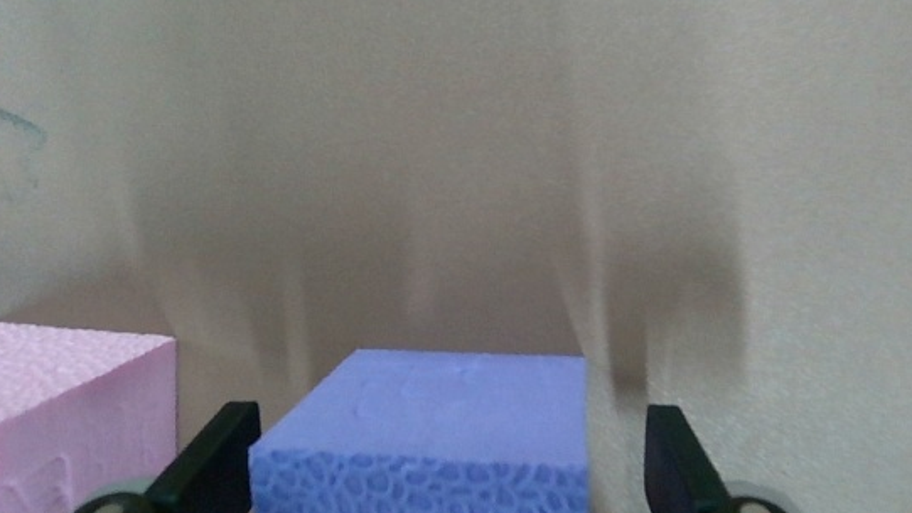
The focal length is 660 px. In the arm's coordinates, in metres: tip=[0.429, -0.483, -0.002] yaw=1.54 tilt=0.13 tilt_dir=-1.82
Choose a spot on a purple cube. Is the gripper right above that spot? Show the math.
Purple cube: pixel (429, 475)
Where the gripper would land: (453, 441)
Offset right in the image ~ 0.007 m (measured in the arm's xy plane; from this camera angle, the point appears left of the landing spot)
Offset up in the image ~ 0.018 m (measured in the arm's xy plane; from this camera angle, the point appears below the landing spot)
Image right, in the arm's axes = (cos(yaw), sin(yaw)) = (cos(1.54), sin(1.54)) = (0.031, 1.000)
Image up, in the arm's axes = (-sin(yaw), cos(yaw)) = (-1.000, 0.031)
Move = offset right * image right + offset up * image up = 0.007 * (0.031, 1.000) + 0.018 * (-1.000, 0.031) = (-0.018, 0.008) m
Goal = tip + move = (0.429, -0.483) + (-0.018, 0.008) = (0.411, -0.475) m
Length of the move = sqrt((-0.018)**2 + 0.008**2) = 0.01970 m
Lined up (within 0.02 m)? 0.01970 < 0.02, so yes
